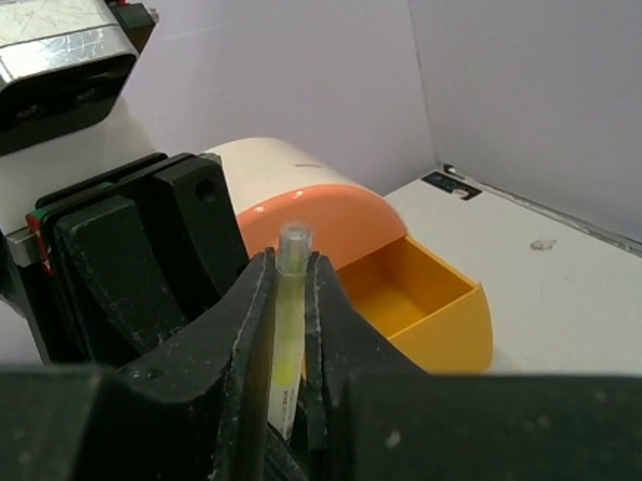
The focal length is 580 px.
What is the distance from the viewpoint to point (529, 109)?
29.55 inches

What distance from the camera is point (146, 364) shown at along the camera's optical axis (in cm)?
8.1

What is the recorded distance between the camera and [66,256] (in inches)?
6.38

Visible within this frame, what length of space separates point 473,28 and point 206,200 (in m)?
0.680

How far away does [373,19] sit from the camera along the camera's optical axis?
830 millimetres

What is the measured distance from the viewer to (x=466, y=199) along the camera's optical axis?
2.621ft

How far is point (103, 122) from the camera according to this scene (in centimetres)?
17.9

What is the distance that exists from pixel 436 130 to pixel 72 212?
0.837 meters

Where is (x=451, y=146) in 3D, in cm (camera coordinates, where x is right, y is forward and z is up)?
(21.1, 93.1, 15.3)

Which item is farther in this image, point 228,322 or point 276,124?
point 276,124

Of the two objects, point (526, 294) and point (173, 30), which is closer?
point (526, 294)

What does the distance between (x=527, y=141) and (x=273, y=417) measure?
0.706 metres

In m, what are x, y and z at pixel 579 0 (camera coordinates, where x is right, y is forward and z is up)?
(0.282, 0.612, 0.262)

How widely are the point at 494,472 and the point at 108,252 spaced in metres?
0.150

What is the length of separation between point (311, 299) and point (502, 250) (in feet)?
2.012

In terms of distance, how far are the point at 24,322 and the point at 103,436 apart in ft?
2.702

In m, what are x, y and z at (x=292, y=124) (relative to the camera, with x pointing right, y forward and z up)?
(-0.042, 0.834, 0.170)

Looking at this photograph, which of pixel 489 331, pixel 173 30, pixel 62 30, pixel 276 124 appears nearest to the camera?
pixel 62 30

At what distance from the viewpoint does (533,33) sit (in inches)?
26.95

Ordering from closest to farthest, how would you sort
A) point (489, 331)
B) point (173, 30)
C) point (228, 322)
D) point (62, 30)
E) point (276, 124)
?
point (228, 322), point (62, 30), point (489, 331), point (173, 30), point (276, 124)

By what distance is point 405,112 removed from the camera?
3.030 ft

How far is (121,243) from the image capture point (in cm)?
16.7

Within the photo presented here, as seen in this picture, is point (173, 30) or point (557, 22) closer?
point (557, 22)
